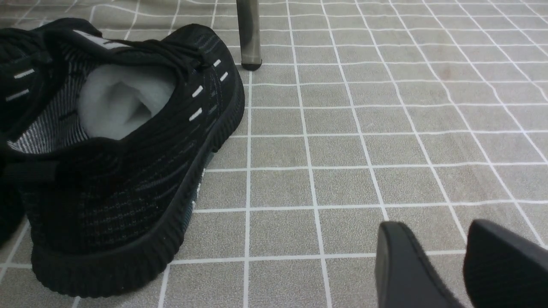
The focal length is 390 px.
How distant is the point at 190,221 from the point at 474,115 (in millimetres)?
278

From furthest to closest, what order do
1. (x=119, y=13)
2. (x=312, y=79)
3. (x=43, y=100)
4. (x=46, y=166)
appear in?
(x=119, y=13) > (x=312, y=79) > (x=43, y=100) > (x=46, y=166)

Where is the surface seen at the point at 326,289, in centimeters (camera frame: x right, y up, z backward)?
(2.8, -7.9, -24.0)

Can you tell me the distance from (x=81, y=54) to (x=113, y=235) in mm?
128

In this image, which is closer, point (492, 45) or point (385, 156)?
point (385, 156)

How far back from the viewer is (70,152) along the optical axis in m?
0.208

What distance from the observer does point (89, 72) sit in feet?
0.862

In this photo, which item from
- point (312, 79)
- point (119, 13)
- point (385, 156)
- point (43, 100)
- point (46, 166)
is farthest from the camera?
point (119, 13)

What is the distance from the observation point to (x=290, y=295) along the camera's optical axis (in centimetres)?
23.8

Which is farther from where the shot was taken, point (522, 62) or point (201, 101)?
point (522, 62)

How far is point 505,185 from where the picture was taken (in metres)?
0.304

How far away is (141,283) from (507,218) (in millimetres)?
254

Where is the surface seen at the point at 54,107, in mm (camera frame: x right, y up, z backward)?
(-150, 36, -258)

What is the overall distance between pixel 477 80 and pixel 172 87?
321 mm

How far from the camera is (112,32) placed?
521mm

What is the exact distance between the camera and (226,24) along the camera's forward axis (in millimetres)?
525

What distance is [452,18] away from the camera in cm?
52.6

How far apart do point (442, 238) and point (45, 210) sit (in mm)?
248

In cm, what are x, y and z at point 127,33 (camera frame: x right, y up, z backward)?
(-20.4, 16.9, -51.6)

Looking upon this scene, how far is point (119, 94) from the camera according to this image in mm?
270

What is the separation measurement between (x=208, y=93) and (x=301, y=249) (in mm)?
140

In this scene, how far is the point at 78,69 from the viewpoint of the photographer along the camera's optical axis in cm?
26.6
